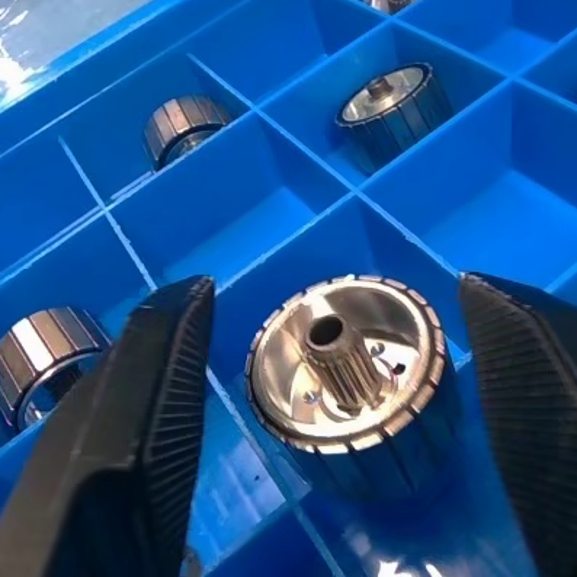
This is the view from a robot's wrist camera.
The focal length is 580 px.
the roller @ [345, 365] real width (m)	0.037
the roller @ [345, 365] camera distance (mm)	106
